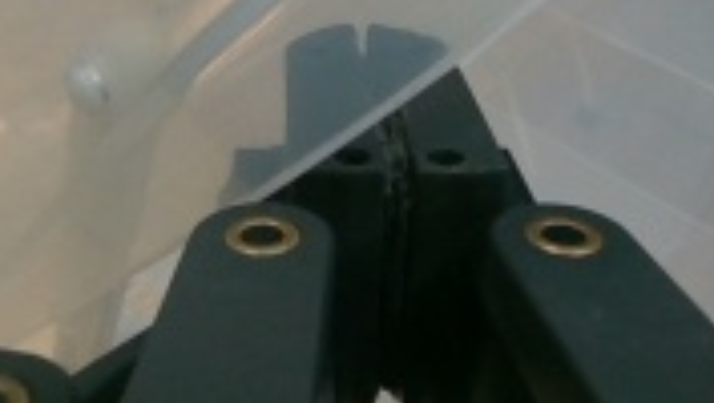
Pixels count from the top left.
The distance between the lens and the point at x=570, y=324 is 2.7 in.
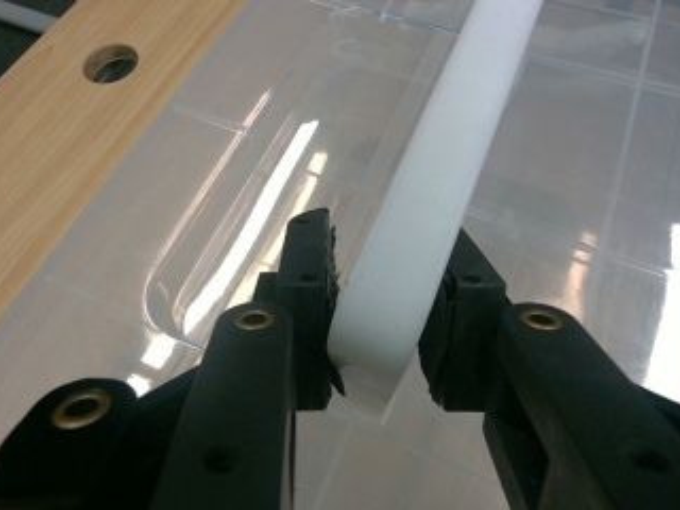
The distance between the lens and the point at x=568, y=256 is 12.1 in.
